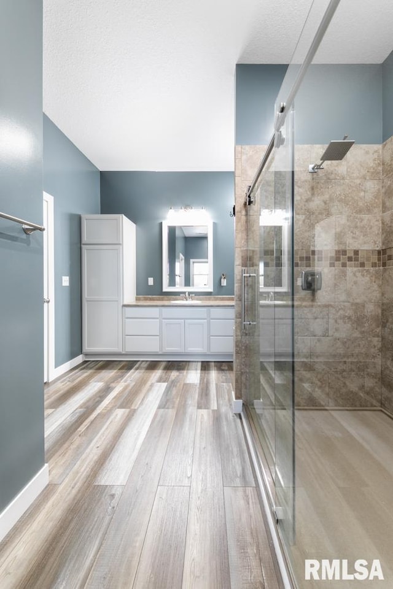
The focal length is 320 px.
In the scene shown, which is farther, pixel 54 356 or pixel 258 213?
pixel 54 356

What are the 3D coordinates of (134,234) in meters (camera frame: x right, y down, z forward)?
(-0.92, -0.89, 4.69)

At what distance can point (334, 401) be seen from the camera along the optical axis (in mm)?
693

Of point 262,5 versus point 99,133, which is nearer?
point 262,5

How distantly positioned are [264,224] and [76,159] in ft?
10.6

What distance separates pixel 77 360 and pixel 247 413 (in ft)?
8.39

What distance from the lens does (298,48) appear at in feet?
3.42

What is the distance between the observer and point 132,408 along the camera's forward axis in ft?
8.67

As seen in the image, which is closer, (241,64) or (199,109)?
(241,64)

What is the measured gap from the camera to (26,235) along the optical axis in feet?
4.81

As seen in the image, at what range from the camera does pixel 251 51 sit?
2.38m

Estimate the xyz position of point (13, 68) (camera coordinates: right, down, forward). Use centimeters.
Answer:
(-78, -96, 134)

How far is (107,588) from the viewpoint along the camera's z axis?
1.04m

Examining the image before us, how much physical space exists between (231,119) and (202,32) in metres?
1.19

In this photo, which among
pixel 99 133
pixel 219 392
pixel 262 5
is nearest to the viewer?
pixel 262 5

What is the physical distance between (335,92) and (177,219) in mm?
4115

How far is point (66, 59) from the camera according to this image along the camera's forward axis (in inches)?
95.3

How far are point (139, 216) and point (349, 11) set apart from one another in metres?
4.29

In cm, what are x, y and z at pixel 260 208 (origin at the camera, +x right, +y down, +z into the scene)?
(39, -52, 193)

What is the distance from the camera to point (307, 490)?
2.83ft

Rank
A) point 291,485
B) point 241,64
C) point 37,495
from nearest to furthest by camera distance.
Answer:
1. point 291,485
2. point 37,495
3. point 241,64

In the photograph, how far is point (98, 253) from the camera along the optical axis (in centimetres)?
420

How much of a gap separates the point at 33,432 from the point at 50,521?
38cm
